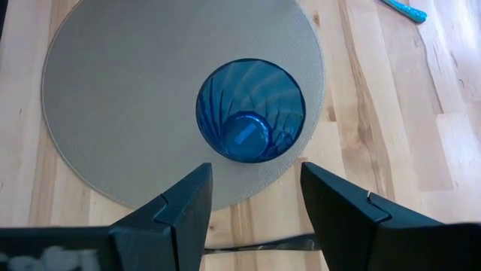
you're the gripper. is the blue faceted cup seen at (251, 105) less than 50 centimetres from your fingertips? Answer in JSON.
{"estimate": true}

